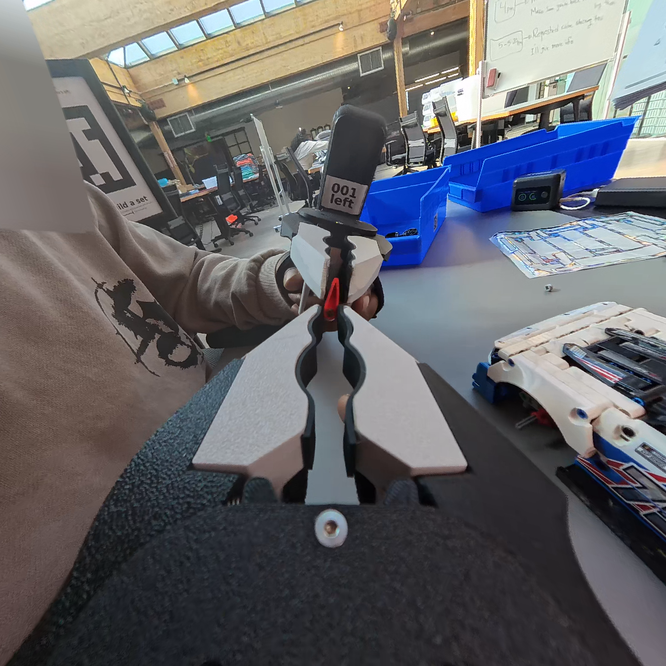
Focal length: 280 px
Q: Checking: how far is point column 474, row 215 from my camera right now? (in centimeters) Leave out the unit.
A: 59.9
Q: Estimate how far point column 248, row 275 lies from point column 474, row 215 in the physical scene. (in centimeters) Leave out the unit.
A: 51.2
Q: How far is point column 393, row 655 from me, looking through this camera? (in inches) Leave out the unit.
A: 1.5
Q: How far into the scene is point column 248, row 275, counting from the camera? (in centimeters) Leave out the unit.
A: 34.6
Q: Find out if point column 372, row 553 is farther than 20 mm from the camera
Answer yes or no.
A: Yes.
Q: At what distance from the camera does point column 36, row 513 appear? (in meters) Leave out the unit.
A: 0.153
